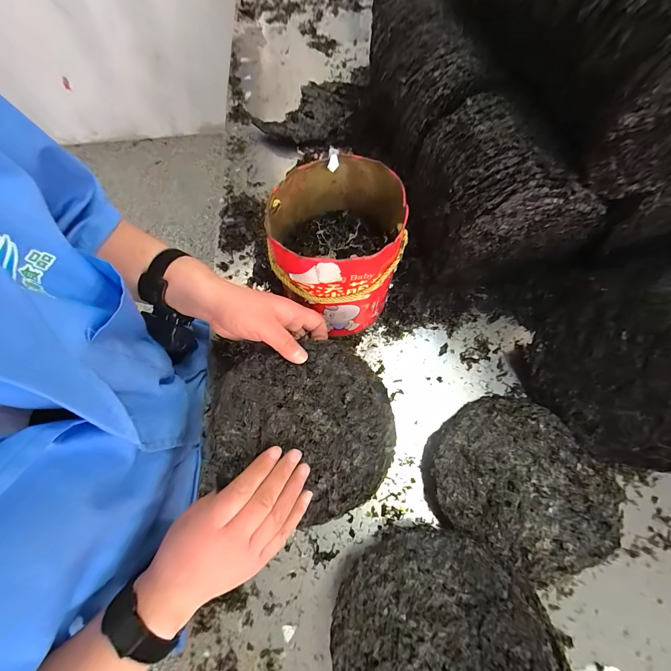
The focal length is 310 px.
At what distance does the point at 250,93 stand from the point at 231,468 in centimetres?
81.3

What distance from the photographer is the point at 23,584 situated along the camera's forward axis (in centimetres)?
18.3

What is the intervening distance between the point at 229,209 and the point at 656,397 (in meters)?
0.657

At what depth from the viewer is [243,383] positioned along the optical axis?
0.312m

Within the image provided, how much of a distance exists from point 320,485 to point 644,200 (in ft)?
1.716

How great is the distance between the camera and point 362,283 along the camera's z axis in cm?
35.6

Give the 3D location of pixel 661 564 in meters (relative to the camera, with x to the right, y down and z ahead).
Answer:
(0.377, 0.265, 0.357)

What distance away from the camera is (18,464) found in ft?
0.520

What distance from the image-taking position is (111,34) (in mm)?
1255

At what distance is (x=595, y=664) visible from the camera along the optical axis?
324 mm

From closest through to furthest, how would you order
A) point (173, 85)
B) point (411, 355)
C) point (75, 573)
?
point (75, 573) < point (411, 355) < point (173, 85)

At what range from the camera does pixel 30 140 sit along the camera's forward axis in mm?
234

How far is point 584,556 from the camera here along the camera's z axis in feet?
1.078

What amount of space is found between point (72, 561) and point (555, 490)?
460 mm

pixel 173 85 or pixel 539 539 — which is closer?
pixel 539 539

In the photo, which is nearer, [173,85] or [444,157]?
[444,157]

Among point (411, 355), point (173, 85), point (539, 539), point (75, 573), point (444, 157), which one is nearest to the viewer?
point (75, 573)

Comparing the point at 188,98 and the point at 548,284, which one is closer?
the point at 548,284

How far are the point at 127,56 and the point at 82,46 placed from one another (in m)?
0.176

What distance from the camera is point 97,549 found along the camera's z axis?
240mm

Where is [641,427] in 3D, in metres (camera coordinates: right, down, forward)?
(0.331, 0.100, 0.334)

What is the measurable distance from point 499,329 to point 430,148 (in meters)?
0.284

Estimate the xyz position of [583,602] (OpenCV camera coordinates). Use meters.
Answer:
(0.277, 0.298, 0.344)
